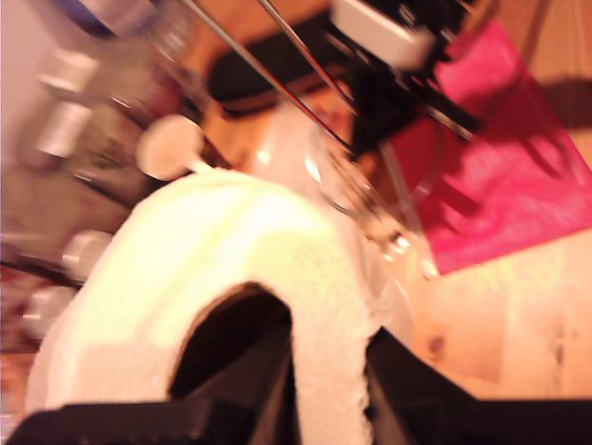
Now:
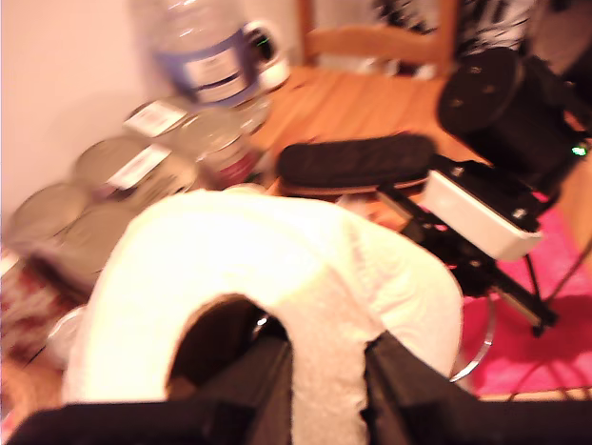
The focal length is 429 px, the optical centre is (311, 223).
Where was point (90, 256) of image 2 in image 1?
[48, 233]
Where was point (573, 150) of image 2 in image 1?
out of view
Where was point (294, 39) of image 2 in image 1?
out of view
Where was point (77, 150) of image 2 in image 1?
[13, 127]
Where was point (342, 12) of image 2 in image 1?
out of view
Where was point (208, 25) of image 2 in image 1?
out of view
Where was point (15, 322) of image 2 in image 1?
[14, 307]
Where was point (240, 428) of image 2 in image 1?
on the gripper
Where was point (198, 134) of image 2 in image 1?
[116, 75]
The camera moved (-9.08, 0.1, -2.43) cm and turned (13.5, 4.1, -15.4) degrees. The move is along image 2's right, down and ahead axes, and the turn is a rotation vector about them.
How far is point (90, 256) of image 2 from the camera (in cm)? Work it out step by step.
Match in image 1: (48, 233)
Lens distortion: small
Corrected for the turn = (48, 233) rotated by (-13.5, -4.1, 15.4) degrees = (-7, 258)
Parallax in x = -7 − 90 = -97 px
Pixels from centre = -7 − 311 = -318 px
Depth = (focal length × move right − pixels from centre × move ahead) / parallax = (429 × (-9.08) − (-318) × (-2.43)) / (-97) = (-3895.32 − 772.74) / (-97) = -4668.06 / (-97) = 48.1 cm
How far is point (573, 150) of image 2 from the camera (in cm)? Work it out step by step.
Match in image 1: out of view, so can't triangulate
Depth ≈ 29.4 cm
